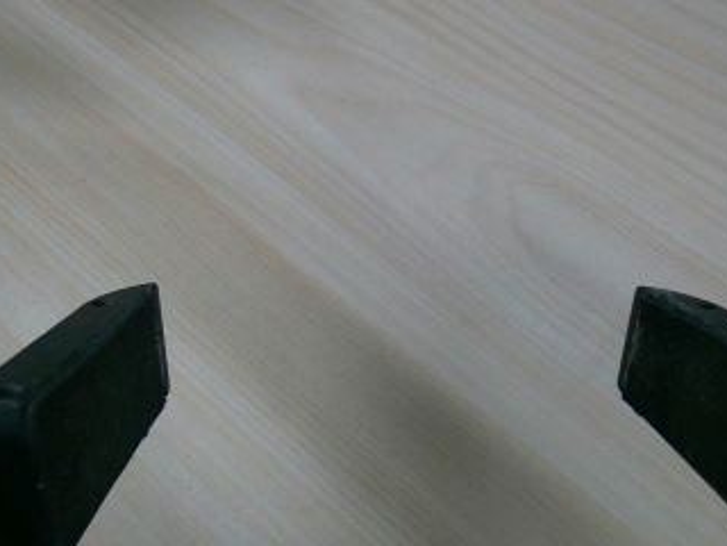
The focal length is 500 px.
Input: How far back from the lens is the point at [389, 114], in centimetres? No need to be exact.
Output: 18 cm.
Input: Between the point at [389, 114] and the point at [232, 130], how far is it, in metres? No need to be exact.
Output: 0.06 m.
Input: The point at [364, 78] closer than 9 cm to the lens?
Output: No.
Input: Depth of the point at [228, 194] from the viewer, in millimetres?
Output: 177 mm.
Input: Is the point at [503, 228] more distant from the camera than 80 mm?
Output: Yes.
